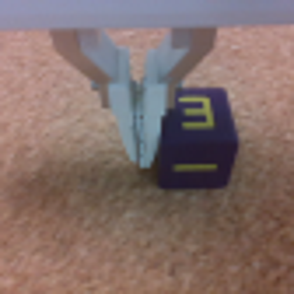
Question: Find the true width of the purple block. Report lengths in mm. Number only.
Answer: 34

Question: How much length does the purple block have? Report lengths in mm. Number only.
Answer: 50

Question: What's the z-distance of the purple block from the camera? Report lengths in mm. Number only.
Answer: 173

